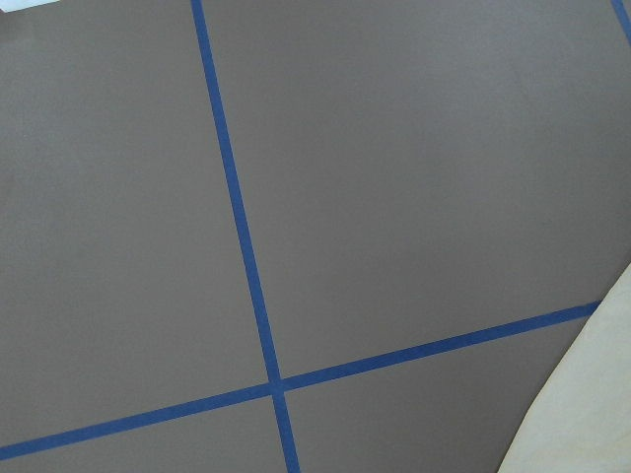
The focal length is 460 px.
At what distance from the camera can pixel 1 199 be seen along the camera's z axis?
405 mm

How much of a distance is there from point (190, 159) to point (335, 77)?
0.504 ft

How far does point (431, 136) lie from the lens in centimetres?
41.6

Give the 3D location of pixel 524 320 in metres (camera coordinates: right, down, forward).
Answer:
(0.174, 0.068, 0.384)

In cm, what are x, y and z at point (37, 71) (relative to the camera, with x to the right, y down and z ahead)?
(-26.1, -15.8, 42.9)

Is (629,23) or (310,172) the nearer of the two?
(310,172)

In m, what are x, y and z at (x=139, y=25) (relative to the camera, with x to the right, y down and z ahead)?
(-0.169, -0.205, 0.438)

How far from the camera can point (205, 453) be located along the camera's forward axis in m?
0.365

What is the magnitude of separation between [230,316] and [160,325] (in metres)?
0.059

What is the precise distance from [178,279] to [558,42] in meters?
0.414

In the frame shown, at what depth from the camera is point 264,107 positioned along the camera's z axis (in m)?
0.422

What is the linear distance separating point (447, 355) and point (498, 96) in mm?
240

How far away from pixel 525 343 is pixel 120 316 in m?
0.339

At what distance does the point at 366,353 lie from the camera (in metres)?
0.380

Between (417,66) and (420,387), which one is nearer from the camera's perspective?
(420,387)

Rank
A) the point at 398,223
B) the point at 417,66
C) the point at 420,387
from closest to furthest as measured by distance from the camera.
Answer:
the point at 420,387 < the point at 398,223 < the point at 417,66

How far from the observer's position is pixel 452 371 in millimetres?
377

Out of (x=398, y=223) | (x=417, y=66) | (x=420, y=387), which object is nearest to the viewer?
(x=420, y=387)

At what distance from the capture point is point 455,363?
37.8 cm

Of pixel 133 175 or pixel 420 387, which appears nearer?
pixel 420 387

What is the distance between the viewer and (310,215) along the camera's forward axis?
0.402m

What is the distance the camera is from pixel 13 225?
0.400m

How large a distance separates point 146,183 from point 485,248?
0.303m
